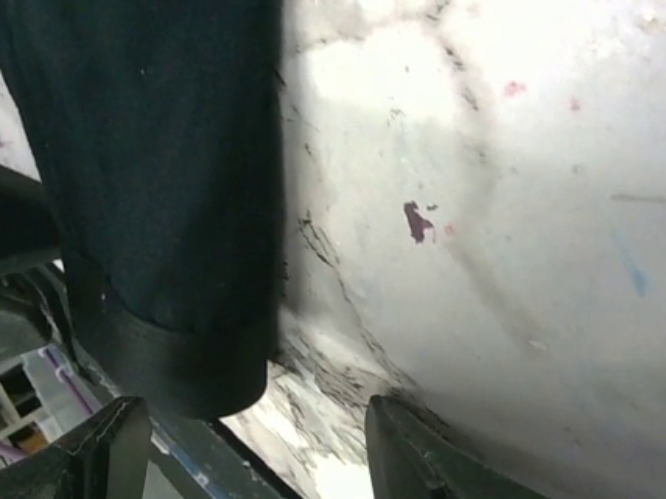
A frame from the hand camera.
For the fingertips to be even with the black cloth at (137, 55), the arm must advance 0.034 metres.
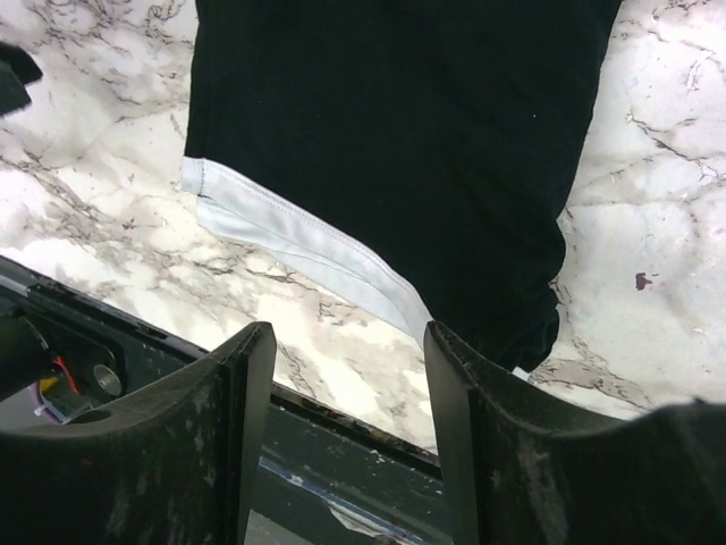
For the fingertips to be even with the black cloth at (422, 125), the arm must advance 0.064 metres.
